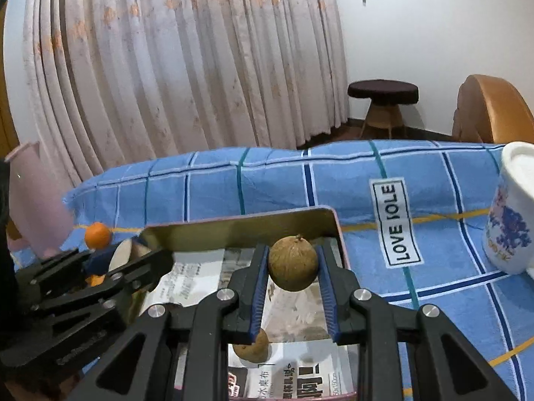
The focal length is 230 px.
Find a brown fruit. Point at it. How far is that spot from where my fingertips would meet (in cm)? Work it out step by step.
Where the fingertips would meet: pixel (292, 254), depth ≈ 12.9 cm
Brown fruit: pixel (294, 265), depth ≈ 10.4 cm
Ahead = object depth - fingertip depth = 10.4 - 12.9 = -2.5 cm
Right of the fingertips ≈ 0.1 cm
Down from the fingertips ≈ -0.2 cm
Straight-line distance = √(ahead² + right² + down²) = √((-2.5)² + 0.1² + (-0.2)²) = 2.5 cm
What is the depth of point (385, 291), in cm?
16.4
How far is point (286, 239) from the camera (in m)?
0.115
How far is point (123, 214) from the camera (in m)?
0.286
